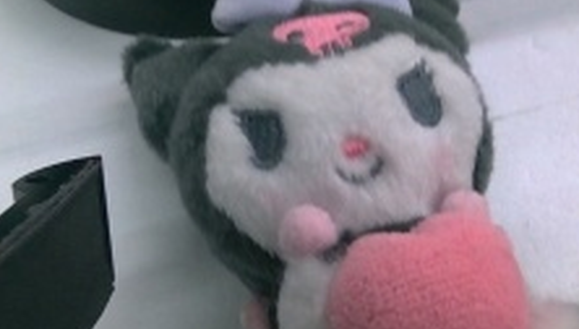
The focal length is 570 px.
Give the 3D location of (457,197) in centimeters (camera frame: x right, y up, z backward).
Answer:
(2.7, -0.5, -9.1)

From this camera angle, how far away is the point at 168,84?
12.7cm

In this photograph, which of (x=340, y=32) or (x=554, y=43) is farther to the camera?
(x=554, y=43)

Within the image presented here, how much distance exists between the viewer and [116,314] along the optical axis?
129 millimetres

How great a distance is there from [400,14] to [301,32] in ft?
0.066

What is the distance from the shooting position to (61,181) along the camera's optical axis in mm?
86

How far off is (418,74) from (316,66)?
0.058 ft

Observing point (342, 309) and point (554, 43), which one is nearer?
point (342, 309)

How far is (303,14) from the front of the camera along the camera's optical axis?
11.5cm

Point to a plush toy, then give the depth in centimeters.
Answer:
[356, 223], 8.9 centimeters

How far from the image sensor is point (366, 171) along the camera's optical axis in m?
0.092

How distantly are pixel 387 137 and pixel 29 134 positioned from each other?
0.360 feet

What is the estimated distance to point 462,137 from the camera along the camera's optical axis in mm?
97

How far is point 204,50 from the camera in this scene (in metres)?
0.132

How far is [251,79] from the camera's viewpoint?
100 millimetres

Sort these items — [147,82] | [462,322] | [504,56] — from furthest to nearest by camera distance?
1. [504,56]
2. [147,82]
3. [462,322]

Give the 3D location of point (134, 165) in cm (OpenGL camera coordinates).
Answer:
(-4.2, 0.0, -15.2)
